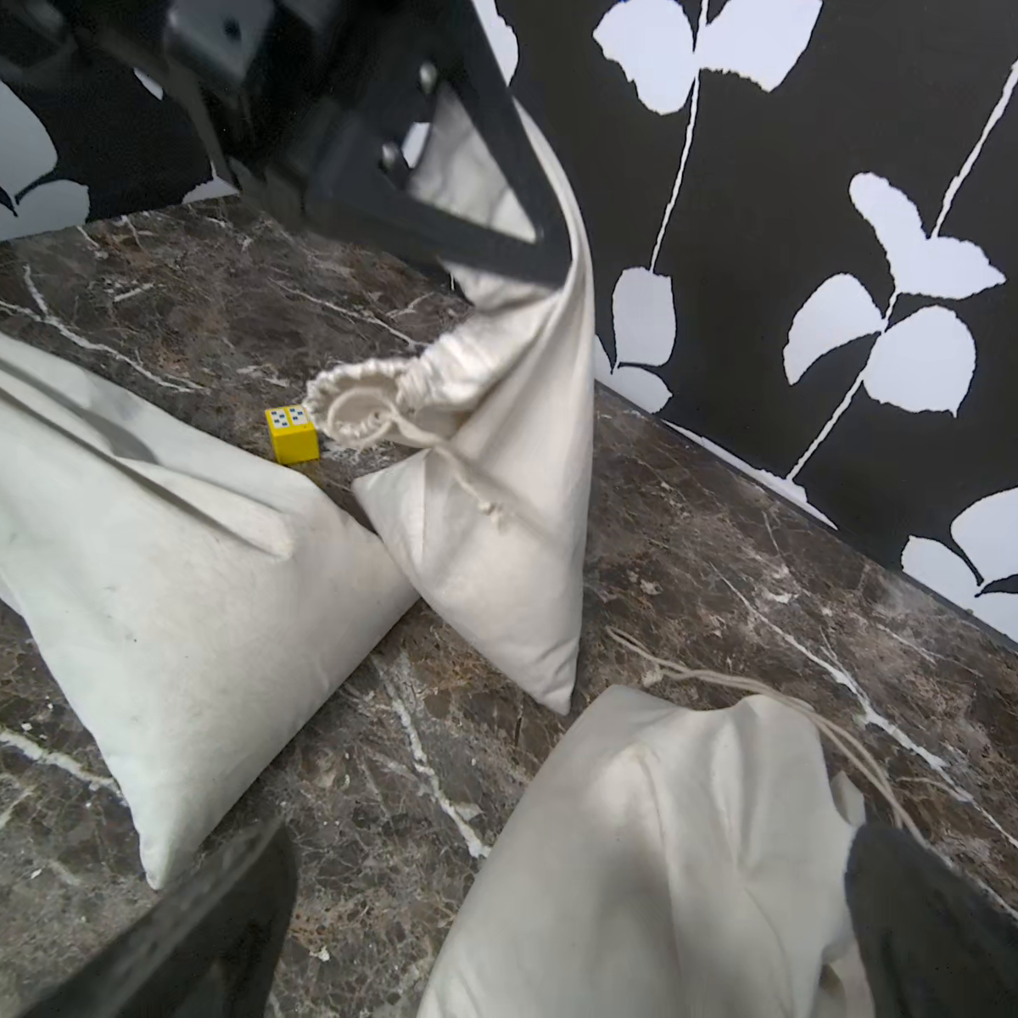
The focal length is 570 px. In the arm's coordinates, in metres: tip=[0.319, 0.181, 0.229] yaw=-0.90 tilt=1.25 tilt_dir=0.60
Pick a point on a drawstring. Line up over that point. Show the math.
Drawstring: pixel (840, 736)
Spot straight below the gripper: (482, 997)
Error right in the image ≈ 0.228 m
Error up in the image ≈ 0.144 m
Image right, in the arm's axes = (cos(yaw), sin(yaw)) = (cos(-0.90), sin(-0.90)) = (0.622, -0.783)
Image up, in the arm's axes = (-sin(yaw), cos(yaw)) = (0.783, 0.622)
Move = error right · image right + error up · image up = 0.228 · (0.622, -0.783) + 0.144 · (0.783, 0.622) = (0.255, -0.089) m
New position = tip + move = (0.319, 0.181) + (0.255, -0.089) = (0.574, 0.092) m
Length of the move = √(0.255² + (-0.089)²) = 0.270 m
Lined up before moving (within 0.02 m)? 0.270 ≥ 0.02, so no
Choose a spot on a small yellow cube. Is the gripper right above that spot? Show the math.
Small yellow cube: pixel (292, 426)
Spot straight below the gripper: (482, 997)
Error right in the image ≈ -0.170 m
Error up in the image ≈ 0.307 m
Image right, in the arm's axes = (cos(yaw), sin(yaw)) = (cos(-0.90), sin(-0.90)) = (0.622, -0.783)
Image up, in the arm's axes = (-sin(yaw), cos(yaw)) = (0.783, 0.622)
Move = error right · image right + error up · image up = -0.170 · (0.622, -0.783) + 0.307 · (0.783, 0.622) = (0.135, 0.324) m
New position = tip + move = (0.319, 0.181) + (0.135, 0.324) = (0.454, 0.505) m
Length of the move = √(0.135² + 0.324²) = 0.351 m
Lined up (within 0.02 m)? 0.351 ≥ 0.02, so no
